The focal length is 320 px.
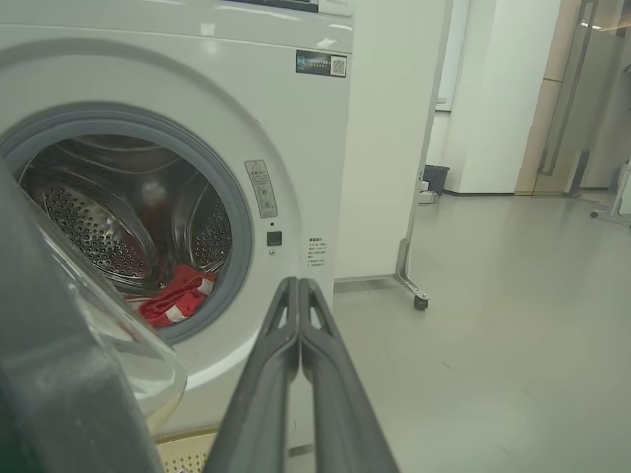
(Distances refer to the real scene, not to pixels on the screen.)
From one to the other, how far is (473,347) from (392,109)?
0.818 meters

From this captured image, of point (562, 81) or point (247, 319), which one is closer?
point (247, 319)

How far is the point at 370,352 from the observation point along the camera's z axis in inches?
39.63

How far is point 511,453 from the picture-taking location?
0.733 metres

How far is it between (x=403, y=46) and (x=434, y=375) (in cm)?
96.4

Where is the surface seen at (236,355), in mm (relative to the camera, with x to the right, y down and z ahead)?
(-117, 178, 466)

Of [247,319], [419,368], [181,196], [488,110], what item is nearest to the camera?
[247,319]

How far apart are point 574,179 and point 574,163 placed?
0.539ft

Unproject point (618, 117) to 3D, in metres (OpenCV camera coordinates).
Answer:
(2.916, -1.149, 3.181)

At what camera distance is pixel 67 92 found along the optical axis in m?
0.319

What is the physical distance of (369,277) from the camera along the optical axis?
3.956 ft

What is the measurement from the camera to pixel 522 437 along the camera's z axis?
77.3 centimetres

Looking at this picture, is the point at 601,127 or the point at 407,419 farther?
the point at 601,127

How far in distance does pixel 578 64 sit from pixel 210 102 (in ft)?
12.081

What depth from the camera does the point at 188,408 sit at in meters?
0.458

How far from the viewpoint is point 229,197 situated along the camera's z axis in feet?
1.316

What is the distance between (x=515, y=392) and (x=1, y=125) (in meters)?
1.210

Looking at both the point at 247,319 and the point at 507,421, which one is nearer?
the point at 247,319

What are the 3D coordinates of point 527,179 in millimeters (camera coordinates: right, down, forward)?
(1985, -537, 3123)

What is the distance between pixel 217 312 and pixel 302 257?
15.1 centimetres

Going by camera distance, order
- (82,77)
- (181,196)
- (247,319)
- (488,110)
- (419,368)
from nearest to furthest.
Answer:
1. (82,77)
2. (247,319)
3. (181,196)
4. (419,368)
5. (488,110)

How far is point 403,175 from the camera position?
3.605 feet

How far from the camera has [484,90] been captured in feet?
8.918
